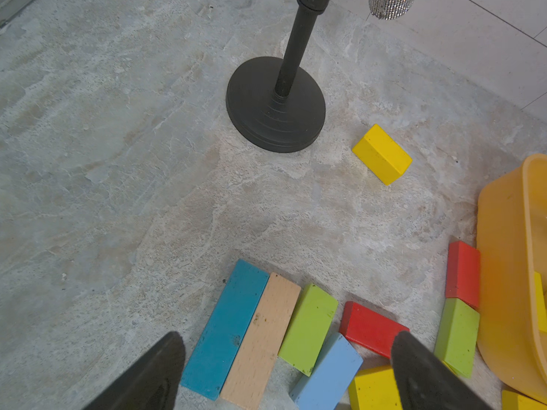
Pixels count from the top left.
[request] Suppose a straight sweep across the picture passes the teal block located at <211, 359> and then the red block located at <367, 329>. Does it end on the right or left side?
[reply] right
[request] Keeping the teal block located at <211, 359> visible while masking the blue bar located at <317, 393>, from which side of the image should a card slide in: left or right?
[reply] right
[request] After giving the photo a quarter turn to the right, is the gripper above or below the yellow block located at <377, 149>?
[reply] above
